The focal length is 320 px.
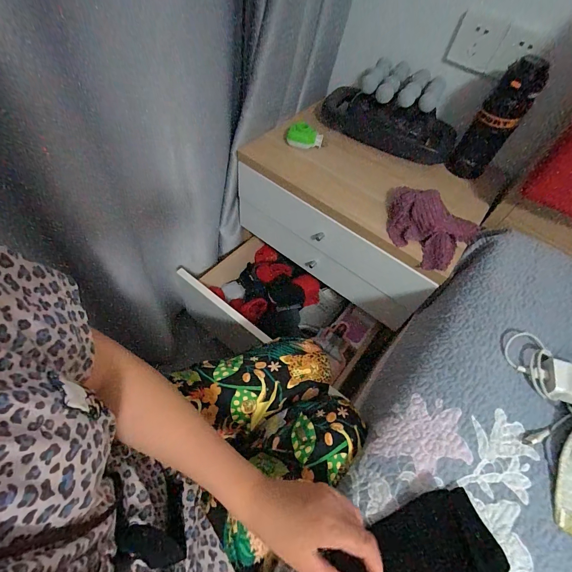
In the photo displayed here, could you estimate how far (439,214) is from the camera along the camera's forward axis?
1.635 feet

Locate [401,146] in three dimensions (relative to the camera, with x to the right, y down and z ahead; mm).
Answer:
(202, -245, 559)

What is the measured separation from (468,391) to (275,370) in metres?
0.24

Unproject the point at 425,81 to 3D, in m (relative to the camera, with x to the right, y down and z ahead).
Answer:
(0.217, -0.318, 0.495)

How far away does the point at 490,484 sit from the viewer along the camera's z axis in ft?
1.11

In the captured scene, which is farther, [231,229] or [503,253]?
[231,229]

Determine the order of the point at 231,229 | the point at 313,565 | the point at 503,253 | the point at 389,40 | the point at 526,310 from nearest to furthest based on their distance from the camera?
the point at 313,565, the point at 526,310, the point at 503,253, the point at 389,40, the point at 231,229

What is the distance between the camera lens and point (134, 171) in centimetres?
51.4

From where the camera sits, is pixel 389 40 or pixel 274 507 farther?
pixel 389 40

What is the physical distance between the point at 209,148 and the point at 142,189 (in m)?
0.17

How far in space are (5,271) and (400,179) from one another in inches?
22.73

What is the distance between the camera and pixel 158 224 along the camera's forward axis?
640 millimetres

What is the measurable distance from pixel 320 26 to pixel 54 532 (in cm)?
55.1

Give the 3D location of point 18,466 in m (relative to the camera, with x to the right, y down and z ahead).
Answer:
(-0.144, 0.097, 0.171)

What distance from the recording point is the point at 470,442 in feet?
1.17

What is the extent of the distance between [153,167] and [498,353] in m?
0.56

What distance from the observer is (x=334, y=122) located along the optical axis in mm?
536

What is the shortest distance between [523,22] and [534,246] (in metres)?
0.31

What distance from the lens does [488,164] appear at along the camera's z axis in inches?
21.44

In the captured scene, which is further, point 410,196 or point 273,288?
point 273,288

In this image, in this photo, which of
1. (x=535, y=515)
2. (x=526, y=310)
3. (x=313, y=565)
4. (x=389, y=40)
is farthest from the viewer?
(x=389, y=40)

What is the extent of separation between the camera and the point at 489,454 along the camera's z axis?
35.1 cm

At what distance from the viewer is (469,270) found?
489 mm
